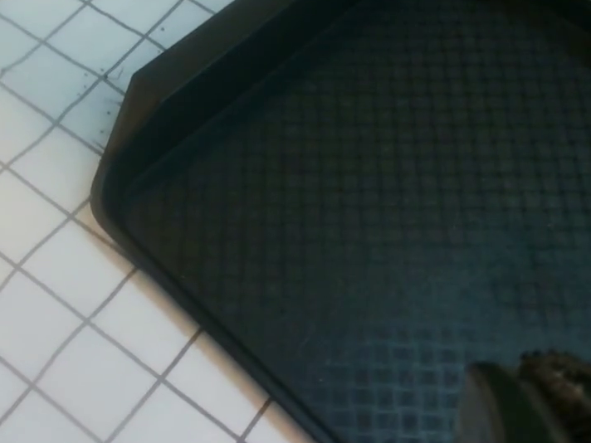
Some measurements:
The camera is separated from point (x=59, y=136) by 418 mm.
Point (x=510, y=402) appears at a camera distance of 97 mm.
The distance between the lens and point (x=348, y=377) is 359 mm.
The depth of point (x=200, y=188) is 400 mm.
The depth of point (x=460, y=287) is 382 mm.
